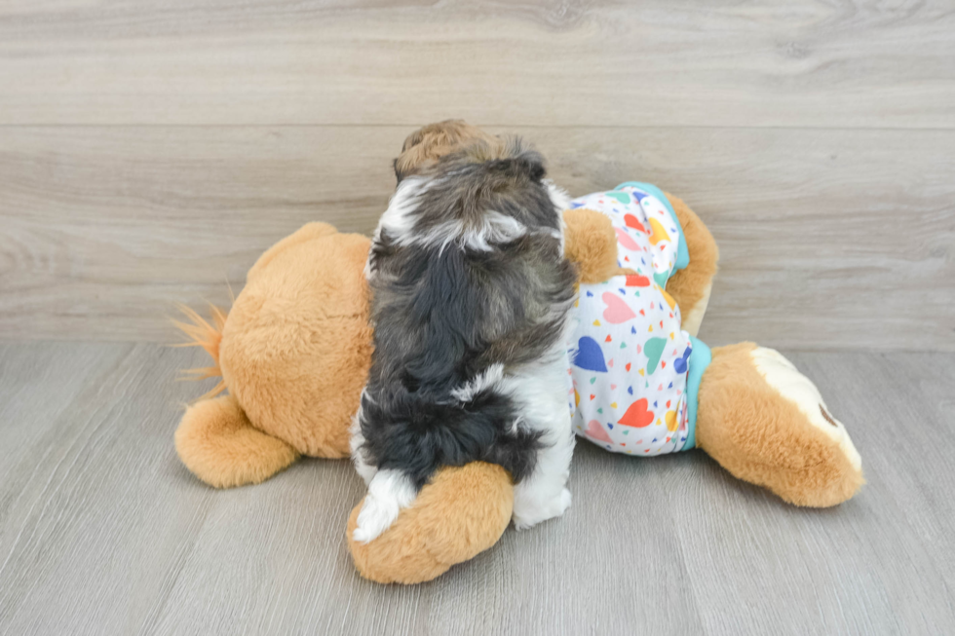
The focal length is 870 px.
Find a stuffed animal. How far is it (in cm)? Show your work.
Position in the image: (609, 377)
Edge pixels: (195, 372), (804, 377)
Size in the image = √((804 - 195)² + (377 - 372)²) = 609 px
True size ≈ 38.4 cm
Distance from the camera = focal length × true size / size in the image = 870 × 38.4 / 609 = 54.9 cm
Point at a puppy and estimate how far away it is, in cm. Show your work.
Position in the image: (466, 330)
Edge pixels: (378, 535), (480, 134)
Size in the image = √((480 - 378)² + (535 - 134)²) = 414 px
True size ≈ 23.2 cm
Distance from the camera = focal length × true size / size in the image = 870 × 23.2 / 414 = 48.8 cm
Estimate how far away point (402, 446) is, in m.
0.479
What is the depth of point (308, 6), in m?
0.595
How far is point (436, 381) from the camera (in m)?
0.481
